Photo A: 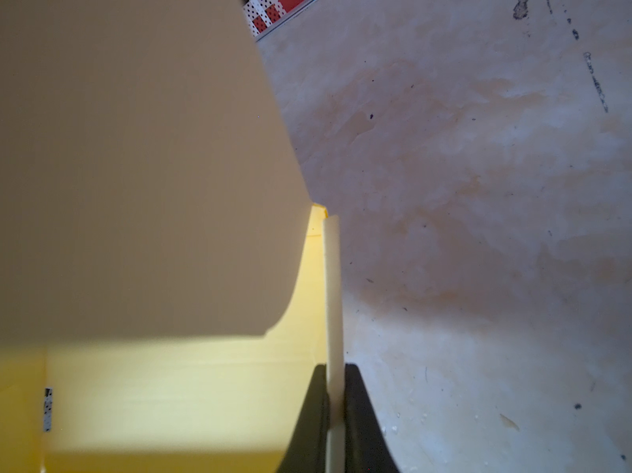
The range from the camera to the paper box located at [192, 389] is 13 centimetres.
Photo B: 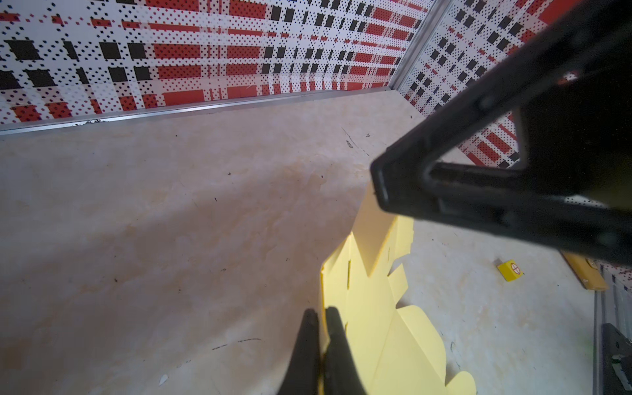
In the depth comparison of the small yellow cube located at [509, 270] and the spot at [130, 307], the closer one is the spot at [130, 307].
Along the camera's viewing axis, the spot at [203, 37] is 37 centimetres out.
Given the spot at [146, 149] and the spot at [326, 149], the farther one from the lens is the spot at [326, 149].
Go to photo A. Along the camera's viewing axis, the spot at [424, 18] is 23 centimetres out.
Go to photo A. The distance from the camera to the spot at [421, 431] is 17 centimetres.
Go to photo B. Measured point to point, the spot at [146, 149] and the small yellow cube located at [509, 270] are 64 centimetres apart.
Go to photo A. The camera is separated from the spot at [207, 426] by 13 centimetres.
